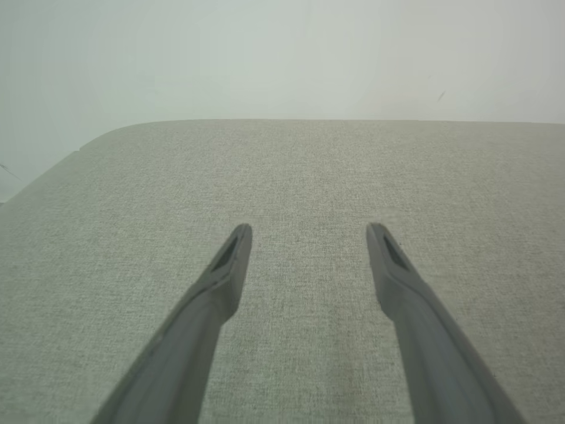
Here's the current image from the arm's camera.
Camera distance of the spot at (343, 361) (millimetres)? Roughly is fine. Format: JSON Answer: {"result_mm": 151}
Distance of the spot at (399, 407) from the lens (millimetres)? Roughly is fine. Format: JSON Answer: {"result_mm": 133}
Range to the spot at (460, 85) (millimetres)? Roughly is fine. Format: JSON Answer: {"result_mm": 550}
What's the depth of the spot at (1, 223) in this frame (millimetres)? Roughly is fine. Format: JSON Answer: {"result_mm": 281}
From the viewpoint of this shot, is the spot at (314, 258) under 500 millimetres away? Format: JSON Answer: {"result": true}
